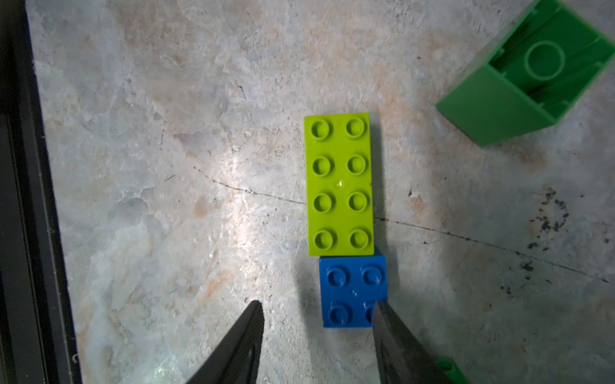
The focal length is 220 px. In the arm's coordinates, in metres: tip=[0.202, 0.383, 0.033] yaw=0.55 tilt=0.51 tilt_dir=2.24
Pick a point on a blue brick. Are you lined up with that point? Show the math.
Blue brick: at (353, 277)
Going straight down, the gripper lands at: (316, 300)
Gap right in the image ≈ 0.018 m
Gap up in the image ≈ 0.011 m
Image right, in the arm's axes = (cos(yaw), sin(yaw)) = (cos(0.55), sin(0.55)) = (0.853, 0.523)
Image up, in the arm's axes = (-sin(yaw), cos(yaw)) = (-0.523, 0.853)
Move = gap right * image right + gap up * image up = 0.018 * (0.853, 0.523) + 0.011 * (-0.523, 0.853) = (0.010, 0.019) m
Target = tip + move = (0.202, 0.383) + (0.010, 0.019) = (0.212, 0.402) m
Distance to move = sqrt(0.010^2 + 0.019^2) = 0.021 m
Lined up (within 0.02 m)? 0.021 >= 0.02, so no
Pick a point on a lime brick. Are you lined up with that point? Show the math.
Lime brick: at (338, 149)
Going straight down, the gripper lands at: (316, 300)
Gap right in the image ≈ 0.010 m
Gap up in the image ≈ 0.069 m
Image right, in the arm's axes = (cos(yaw), sin(yaw)) = (cos(0.55), sin(0.55)) = (0.853, 0.523)
Image up, in the arm's axes = (-sin(yaw), cos(yaw)) = (-0.523, 0.853)
Move = gap right * image right + gap up * image up = 0.010 * (0.853, 0.523) + 0.069 * (-0.523, 0.853) = (-0.028, 0.064) m
Target = tip + move = (0.202, 0.383) + (-0.028, 0.064) = (0.174, 0.447) m
Distance to move = sqrt((-0.028)^2 + 0.064^2) = 0.070 m
Lined up (within 0.02 m)? 0.070 >= 0.02, so no
